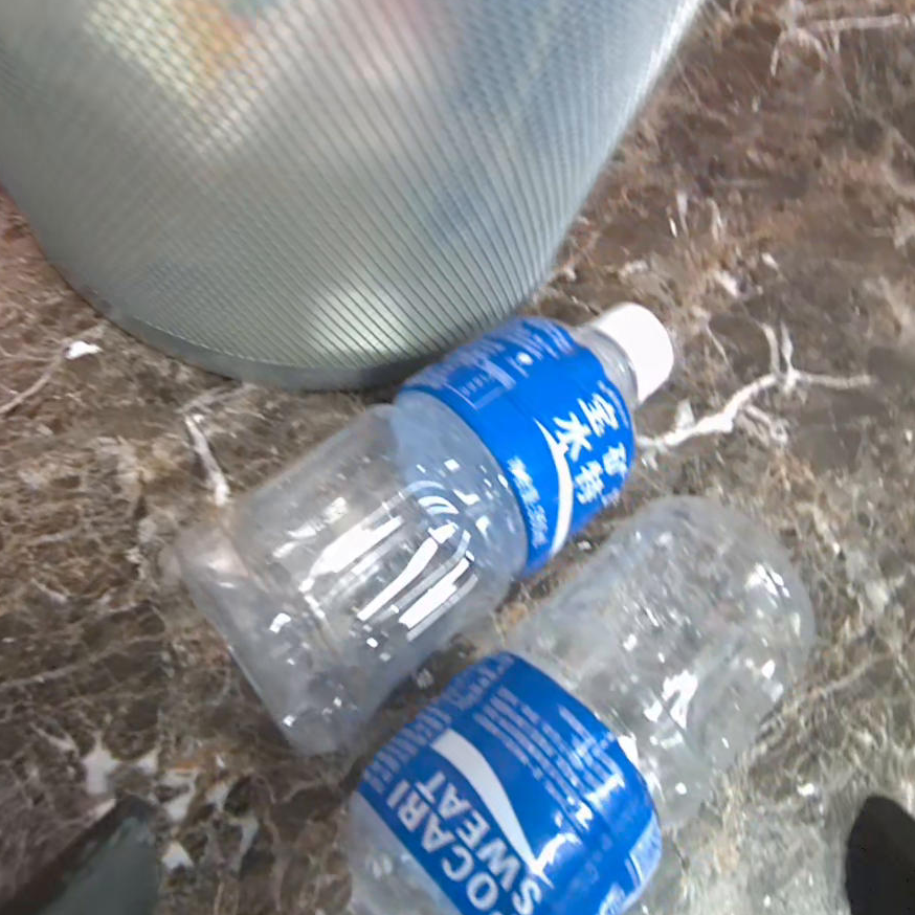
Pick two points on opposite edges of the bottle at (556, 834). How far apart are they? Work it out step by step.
Real size ≈ 6.2 cm
Opposite edges: (407, 726), (638, 893)
Apparent size = √((638 - 407)² + (893 - 726)²) = 285 px
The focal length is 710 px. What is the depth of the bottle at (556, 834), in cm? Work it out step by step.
Depth = focal length · real size / apparent size = 710 · 6.2 / 285 = 15.4 cm
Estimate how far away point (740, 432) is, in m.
0.29
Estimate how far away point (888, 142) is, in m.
0.40
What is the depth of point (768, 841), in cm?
22.2
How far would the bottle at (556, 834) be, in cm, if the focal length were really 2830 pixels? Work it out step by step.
Depth = focal length · real size / apparent size = 2830 · 6.2 / 285 = 61.6 cm
